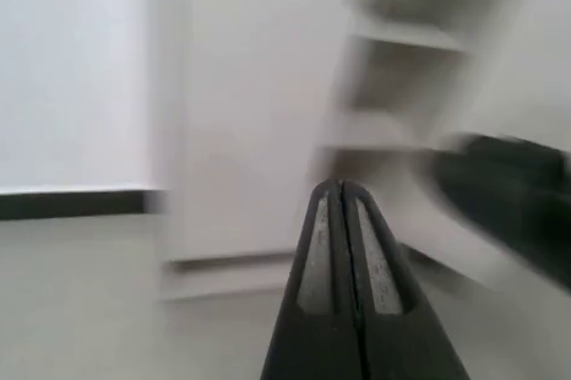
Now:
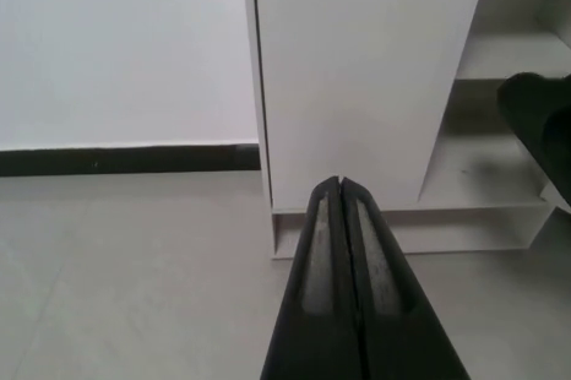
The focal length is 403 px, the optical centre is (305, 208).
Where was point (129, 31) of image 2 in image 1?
[6, 91]
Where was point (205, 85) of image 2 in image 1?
[91, 140]
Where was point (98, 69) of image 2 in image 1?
out of view
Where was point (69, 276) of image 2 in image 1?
out of view
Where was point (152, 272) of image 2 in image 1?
[46, 332]
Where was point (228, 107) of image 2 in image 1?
[115, 159]
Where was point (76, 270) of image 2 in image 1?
out of view
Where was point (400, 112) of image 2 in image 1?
[284, 180]
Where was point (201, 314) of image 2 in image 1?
[107, 366]
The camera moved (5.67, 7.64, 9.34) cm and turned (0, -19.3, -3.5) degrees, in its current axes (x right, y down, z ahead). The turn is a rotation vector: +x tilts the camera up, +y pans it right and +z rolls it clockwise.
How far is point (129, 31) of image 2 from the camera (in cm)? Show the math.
In image 1: (6, 91)
Lens distortion: small
Corrected for the turn = (6, 91) rotated by (0, 19.3, 3.5) degrees = (186, 98)
Disparity in y = 98 − 31 = 67 px
Pixels from centre = 98 − 208 = -110 px
Depth = (focal length × move down − pixels from centre × move ahead) / disparity = (403 × 7.64 − (-110) × 9.34) / 67 = (3078.92 − (-1027.4)) / 67 = 4106.32 / 67 = 61.3 cm
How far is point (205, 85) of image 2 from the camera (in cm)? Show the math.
In image 1: (91, 140)
Lens distortion: small
Corrected for the turn = (91, 140) rotated by (0, 19.3, 3.5) degrees = (247, 139)
Disparity in y = 139 − 85 = 54 px
Pixels from centre = 139 − 208 = -69 px
Depth = (focal length × move down − pixels from centre × move ahead) / disparity = (403 × 7.64 − (-69) × 9.34) / 54 = (3078.92 − (-644.46)) / 54 = 3723.38 / 54 = 69.0 cm
